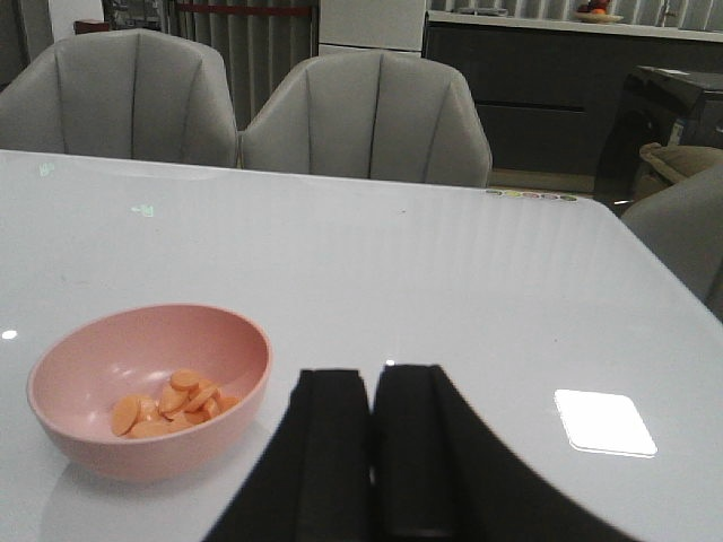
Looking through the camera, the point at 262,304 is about 51.9 centimetres away.
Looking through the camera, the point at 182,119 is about 112.3 centimetres away.
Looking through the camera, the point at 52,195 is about 73.3 centimetres away.
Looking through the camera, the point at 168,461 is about 30.1 centimetres away.
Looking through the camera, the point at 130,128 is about 116.9 centimetres away.
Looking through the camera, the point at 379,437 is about 9.6 centimetres away.
